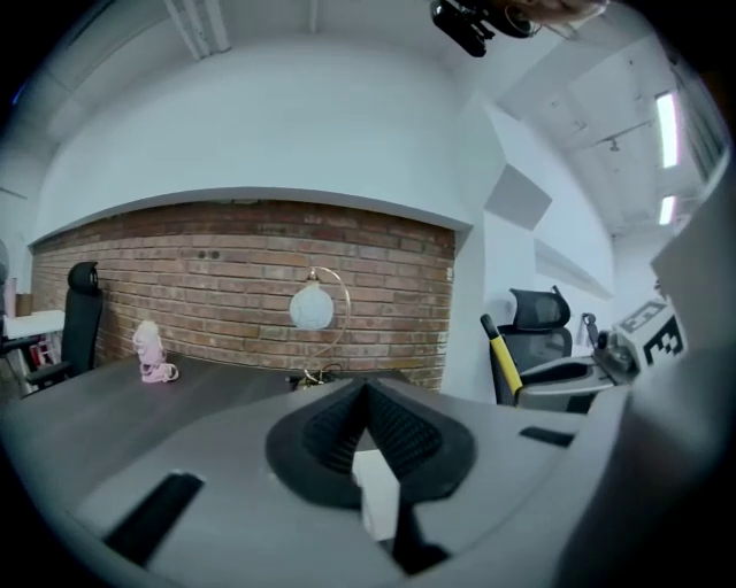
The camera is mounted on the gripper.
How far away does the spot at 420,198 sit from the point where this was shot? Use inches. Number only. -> 23.9
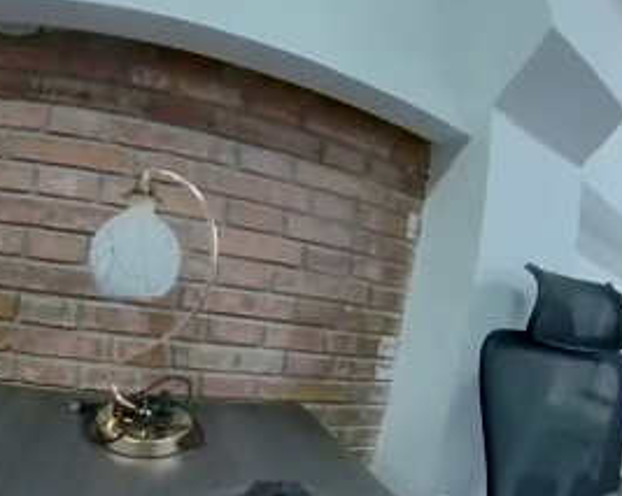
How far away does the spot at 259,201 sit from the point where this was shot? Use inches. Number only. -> 28.2
